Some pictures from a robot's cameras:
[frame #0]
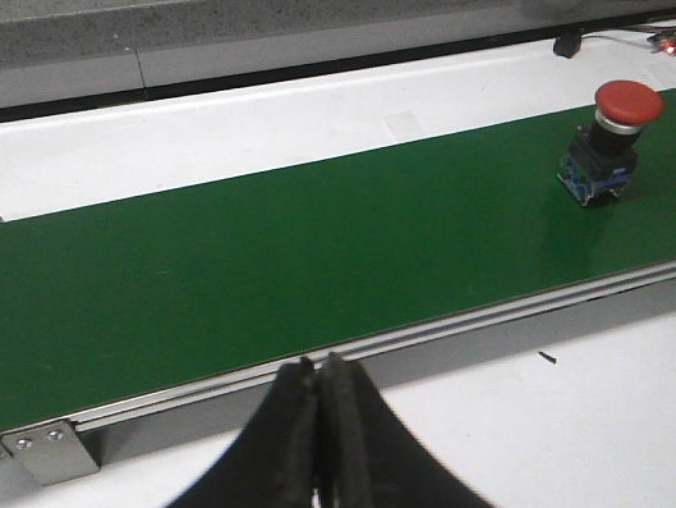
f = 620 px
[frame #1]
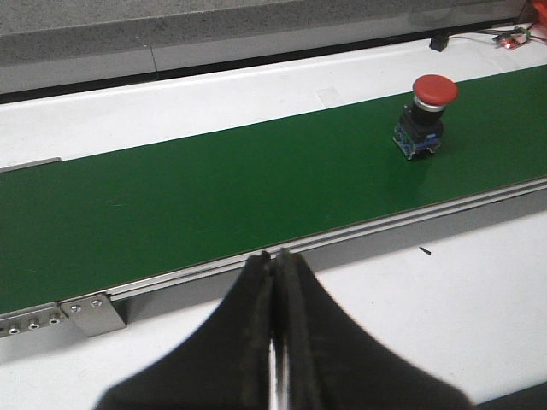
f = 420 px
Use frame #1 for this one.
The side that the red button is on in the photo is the right.
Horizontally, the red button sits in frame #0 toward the right.
